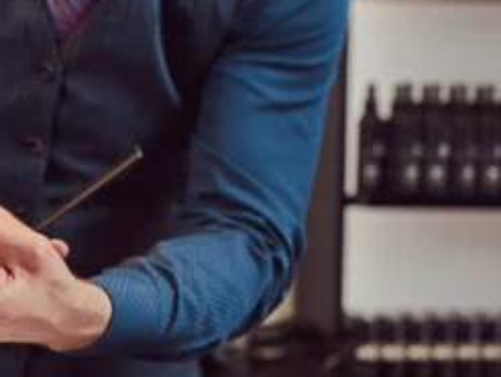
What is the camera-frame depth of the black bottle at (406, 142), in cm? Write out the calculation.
Opposite edges: (407, 84), (405, 201)
True size parallel to the image plane ≈ 32.4 cm
Size in the image = √((407 − 405)² + (201 − 84)²) = 117 px
Focal length ≈ 1630 px
Depth = focal length × true size ÷ size in the image = 1630 × 32.4 ÷ 117 = 451.4 cm
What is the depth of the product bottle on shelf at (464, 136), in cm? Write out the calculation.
Opposite edges: (462, 84), (463, 202)
True size parallel to the image plane ≈ 32.4 cm
Size in the image = √((463 − 462)² + (202 − 84)²) = 118 px
Depth = focal length × true size ÷ size in the image = 1630 × 32.4 ÷ 118 = 447.6 cm
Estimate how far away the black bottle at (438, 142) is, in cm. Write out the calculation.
Opposite edges: (436, 84), (437, 201)
True size parallel to the image plane ≈ 32.3 cm
Size in the image = √((437 − 436)² + (201 − 84)²) = 117 px
Depth = focal length × true size ÷ size in the image = 1630 × 32.3 ÷ 117 = 450.0 cm
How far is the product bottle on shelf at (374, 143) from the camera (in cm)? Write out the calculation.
Opposite edges: (374, 86), (369, 202)
True size parallel to the image plane ≈ 32.2 cm
Size in the image = √((374 − 369)² + (202 − 86)²) = 116 px
Depth = focal length × true size ÷ size in the image = 1630 × 32.2 ÷ 116 = 452.5 cm
